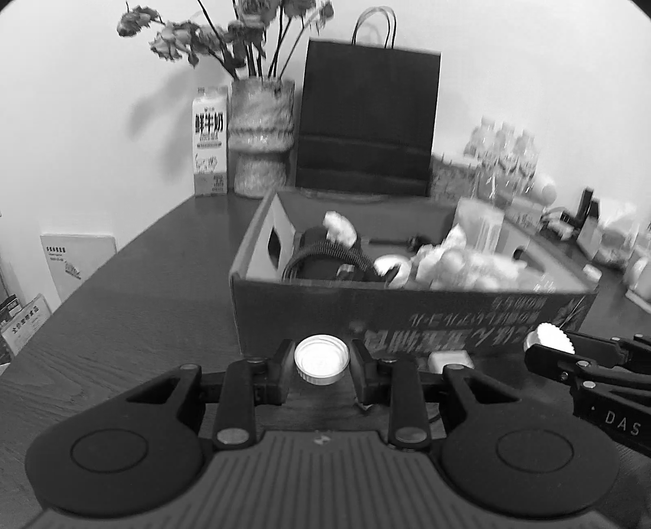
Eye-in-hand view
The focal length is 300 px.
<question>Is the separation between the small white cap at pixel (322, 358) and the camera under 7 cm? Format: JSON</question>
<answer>{"estimate": false}</answer>
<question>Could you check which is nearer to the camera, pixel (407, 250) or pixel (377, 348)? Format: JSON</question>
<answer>{"estimate": "pixel (377, 348)"}</answer>
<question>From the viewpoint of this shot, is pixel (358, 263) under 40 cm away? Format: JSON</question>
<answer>{"estimate": true}</answer>
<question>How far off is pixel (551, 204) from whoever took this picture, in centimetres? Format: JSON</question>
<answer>{"estimate_cm": 61.8}</answer>
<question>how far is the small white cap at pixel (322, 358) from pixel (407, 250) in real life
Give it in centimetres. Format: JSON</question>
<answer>{"estimate_cm": 31.9}</answer>
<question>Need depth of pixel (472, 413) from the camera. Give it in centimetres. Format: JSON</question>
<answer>{"estimate_cm": 6.3}</answer>
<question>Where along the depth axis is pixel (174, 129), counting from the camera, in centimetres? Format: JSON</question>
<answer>{"estimate_cm": 63.4}</answer>
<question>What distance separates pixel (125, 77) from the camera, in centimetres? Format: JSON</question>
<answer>{"estimate_cm": 55.4}</answer>
